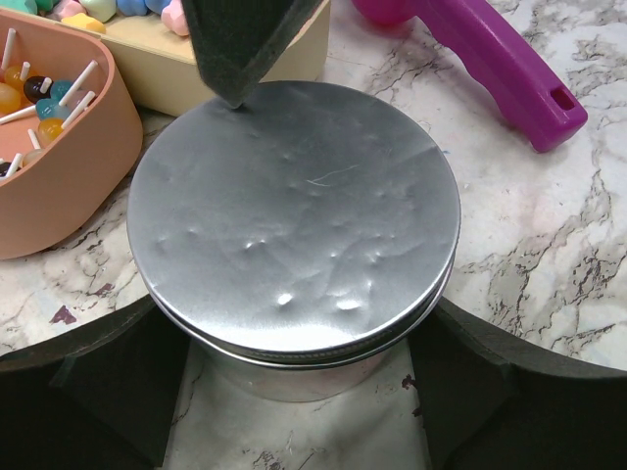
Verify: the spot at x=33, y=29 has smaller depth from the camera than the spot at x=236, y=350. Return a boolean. False
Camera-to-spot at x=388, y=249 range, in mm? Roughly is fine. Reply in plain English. The spot at x=388, y=249 appears at a camera distance of 84 millimeters.
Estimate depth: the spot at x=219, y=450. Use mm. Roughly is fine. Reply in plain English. As far as I can tell, the spot at x=219, y=450 is 121 millimeters from the camera.
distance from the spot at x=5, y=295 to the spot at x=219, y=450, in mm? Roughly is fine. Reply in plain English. The real-world distance between the spot at x=5, y=295 and the spot at x=219, y=450 is approximately 111 millimeters.
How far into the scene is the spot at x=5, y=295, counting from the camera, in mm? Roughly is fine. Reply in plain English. The camera is separated from the spot at x=5, y=295 by 154 millimeters.
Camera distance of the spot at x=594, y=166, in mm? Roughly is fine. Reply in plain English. The camera sees the spot at x=594, y=166 at a depth of 196 millimeters.
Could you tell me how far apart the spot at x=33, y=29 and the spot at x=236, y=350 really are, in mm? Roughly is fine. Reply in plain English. From the spot at x=33, y=29 to the spot at x=236, y=350 it is 198 millimeters.
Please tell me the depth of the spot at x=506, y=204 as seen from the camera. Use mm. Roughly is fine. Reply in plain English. Seen from the camera, the spot at x=506, y=204 lies at a depth of 182 millimeters.
